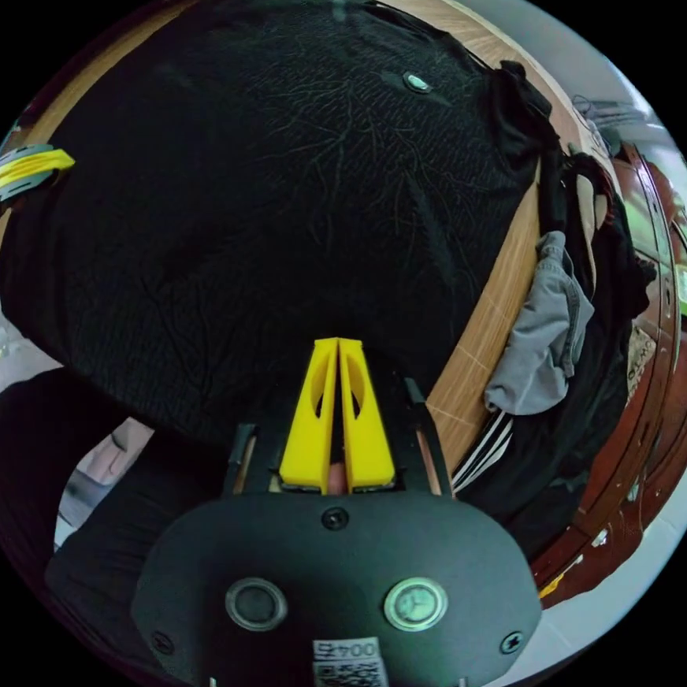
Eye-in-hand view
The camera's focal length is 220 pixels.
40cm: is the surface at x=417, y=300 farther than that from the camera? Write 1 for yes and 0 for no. 0
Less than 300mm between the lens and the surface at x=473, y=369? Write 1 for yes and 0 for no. 1
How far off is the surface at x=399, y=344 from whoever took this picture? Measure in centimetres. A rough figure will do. 19cm.
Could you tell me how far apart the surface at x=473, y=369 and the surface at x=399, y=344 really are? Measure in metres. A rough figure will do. 0.11m.
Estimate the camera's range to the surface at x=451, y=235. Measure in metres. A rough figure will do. 0.18m.
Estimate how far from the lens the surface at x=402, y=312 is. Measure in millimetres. 184mm.
